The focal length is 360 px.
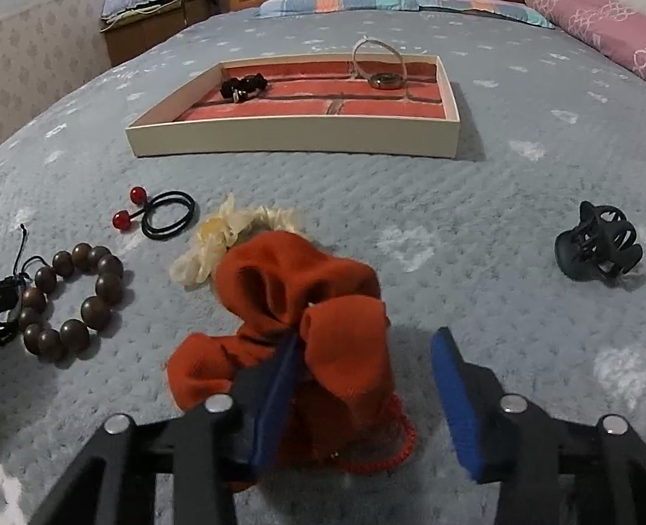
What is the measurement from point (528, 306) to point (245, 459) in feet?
0.524

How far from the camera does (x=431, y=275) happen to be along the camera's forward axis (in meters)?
0.190

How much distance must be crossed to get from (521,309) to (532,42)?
0.960 meters

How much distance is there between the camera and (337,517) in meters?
0.105

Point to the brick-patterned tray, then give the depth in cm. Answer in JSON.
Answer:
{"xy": [294, 146], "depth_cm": 29.6}

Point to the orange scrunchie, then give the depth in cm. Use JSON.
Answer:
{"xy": [306, 291], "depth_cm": 11.0}

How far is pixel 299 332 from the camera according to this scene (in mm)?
108

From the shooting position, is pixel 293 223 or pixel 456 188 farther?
pixel 456 188

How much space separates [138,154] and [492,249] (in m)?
0.348

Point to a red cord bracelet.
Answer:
[404,451]

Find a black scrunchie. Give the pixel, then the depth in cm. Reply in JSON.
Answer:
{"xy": [245, 86], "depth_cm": 40.5}

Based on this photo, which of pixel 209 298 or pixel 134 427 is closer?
pixel 134 427

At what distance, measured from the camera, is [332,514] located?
4.19 inches

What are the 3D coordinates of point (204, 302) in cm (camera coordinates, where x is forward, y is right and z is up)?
(19.1, -6.6, -2.3)

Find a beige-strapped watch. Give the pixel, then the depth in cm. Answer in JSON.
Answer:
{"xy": [381, 65], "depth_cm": 43.2}

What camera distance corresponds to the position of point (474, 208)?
226 mm

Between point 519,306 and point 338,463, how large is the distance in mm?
121

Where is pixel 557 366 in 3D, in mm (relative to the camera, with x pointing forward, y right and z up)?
(136, 108, -51)

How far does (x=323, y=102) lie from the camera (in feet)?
1.236

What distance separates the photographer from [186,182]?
284 mm

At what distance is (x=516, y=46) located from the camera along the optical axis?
657mm

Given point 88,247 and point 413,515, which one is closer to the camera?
point 413,515
